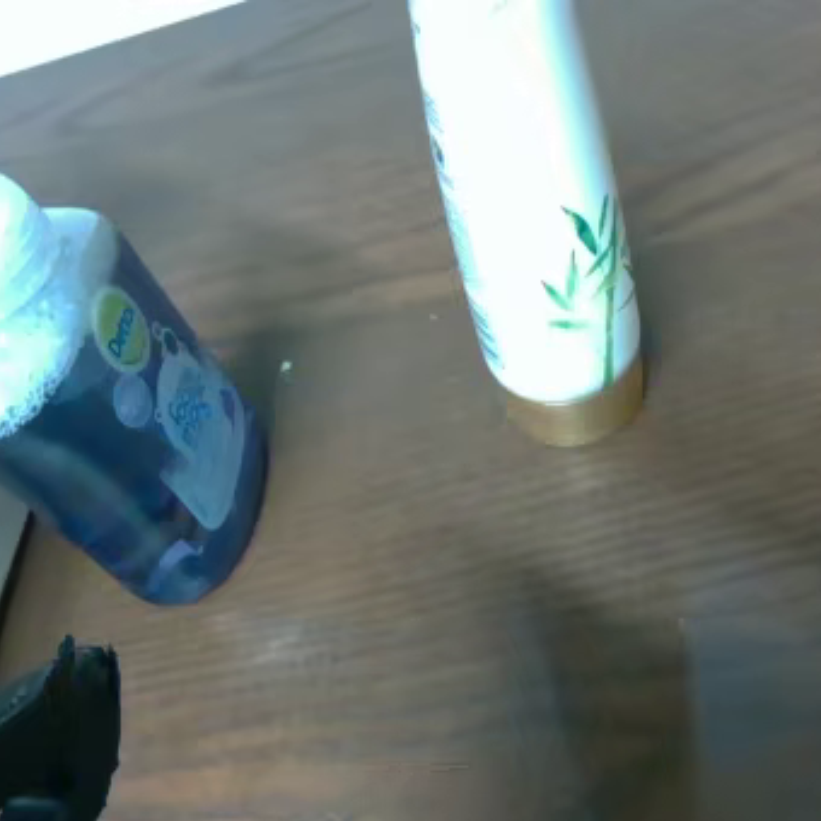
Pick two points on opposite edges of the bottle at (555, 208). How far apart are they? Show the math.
Actual span ~ 4.2 cm
Edges: (449, 233), (616, 194)
Span in the image = sqrt((616 - 449)**2 + (233 - 194)**2) = 171 px
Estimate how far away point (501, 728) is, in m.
0.205
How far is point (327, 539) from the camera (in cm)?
25.3
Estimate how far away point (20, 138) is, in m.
0.480
